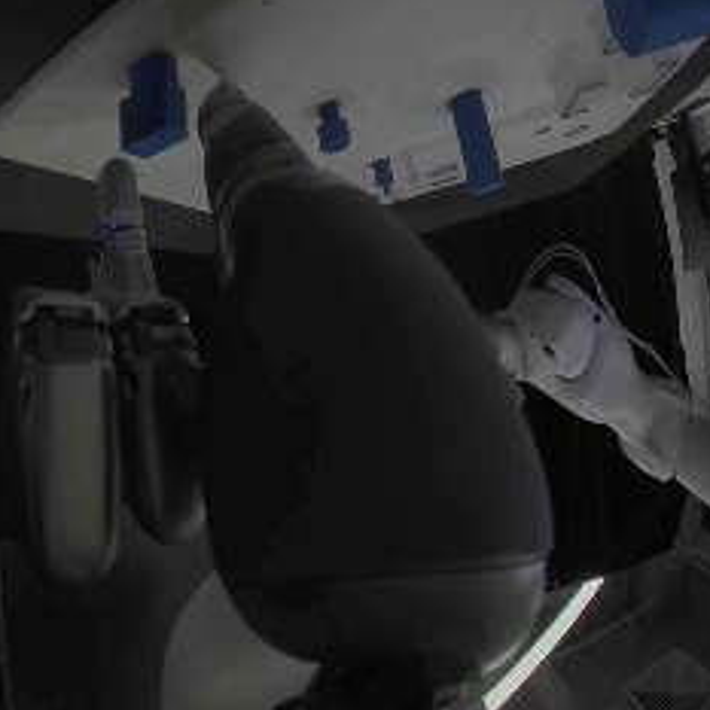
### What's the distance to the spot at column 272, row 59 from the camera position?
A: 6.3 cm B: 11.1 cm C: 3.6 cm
B

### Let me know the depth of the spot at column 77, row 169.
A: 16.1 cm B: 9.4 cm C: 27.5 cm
A

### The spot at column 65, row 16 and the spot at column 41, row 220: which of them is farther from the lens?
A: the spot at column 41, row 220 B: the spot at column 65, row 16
A

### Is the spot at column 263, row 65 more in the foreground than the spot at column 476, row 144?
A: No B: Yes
B

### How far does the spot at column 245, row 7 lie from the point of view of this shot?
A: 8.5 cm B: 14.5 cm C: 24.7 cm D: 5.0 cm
A

